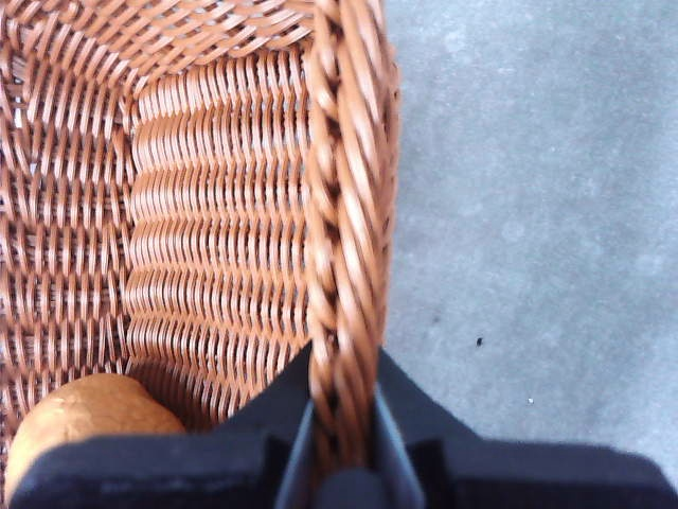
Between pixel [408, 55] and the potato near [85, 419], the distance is 25.7 cm.
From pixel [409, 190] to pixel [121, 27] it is 16.1 cm.
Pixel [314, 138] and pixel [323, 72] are 1.2 cm apart.
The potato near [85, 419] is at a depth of 15.9 cm.
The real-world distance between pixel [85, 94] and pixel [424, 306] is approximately 19.4 cm.
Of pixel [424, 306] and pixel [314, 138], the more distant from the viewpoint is pixel [424, 306].
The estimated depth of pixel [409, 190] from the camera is 27.6 cm.
